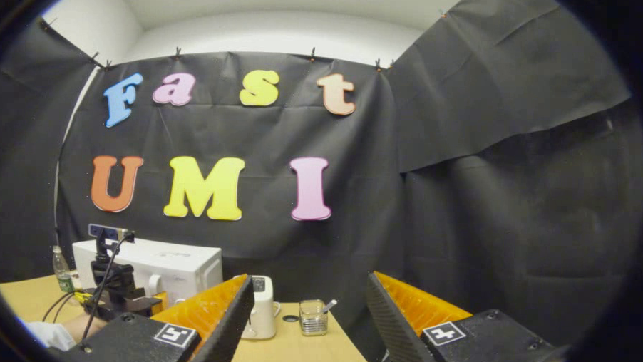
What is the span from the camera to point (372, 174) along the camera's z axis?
110.1cm

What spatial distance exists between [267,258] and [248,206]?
0.906ft

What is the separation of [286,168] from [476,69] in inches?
37.19

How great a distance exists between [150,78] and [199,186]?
0.863 m

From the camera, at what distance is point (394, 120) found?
116.8 cm

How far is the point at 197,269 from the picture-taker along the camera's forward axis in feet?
1.533

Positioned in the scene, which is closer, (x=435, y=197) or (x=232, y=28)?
(x=435, y=197)

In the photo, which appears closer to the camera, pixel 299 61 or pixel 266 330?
pixel 266 330

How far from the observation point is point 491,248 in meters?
0.552

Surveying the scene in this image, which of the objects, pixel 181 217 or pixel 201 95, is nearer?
pixel 181 217

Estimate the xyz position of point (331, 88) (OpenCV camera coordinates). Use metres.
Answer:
(0.062, -0.580, 1.181)

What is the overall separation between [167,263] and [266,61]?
1.262 metres

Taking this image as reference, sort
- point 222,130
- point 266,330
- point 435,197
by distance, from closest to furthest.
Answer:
point 266,330
point 435,197
point 222,130

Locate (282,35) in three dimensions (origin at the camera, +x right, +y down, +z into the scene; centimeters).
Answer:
(-24.8, -118.7, 131.6)

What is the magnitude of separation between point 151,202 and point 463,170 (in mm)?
1307

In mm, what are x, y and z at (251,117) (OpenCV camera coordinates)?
(-341, -365, 1070)

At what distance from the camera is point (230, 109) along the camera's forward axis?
1.057 metres

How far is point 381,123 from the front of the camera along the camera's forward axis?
1.165m

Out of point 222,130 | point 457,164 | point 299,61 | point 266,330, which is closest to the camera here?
point 266,330

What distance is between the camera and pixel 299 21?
4.719 ft

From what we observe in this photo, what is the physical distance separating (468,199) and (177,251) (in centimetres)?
99.6

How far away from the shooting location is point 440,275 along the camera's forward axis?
751 millimetres

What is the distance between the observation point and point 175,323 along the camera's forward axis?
0.071 metres
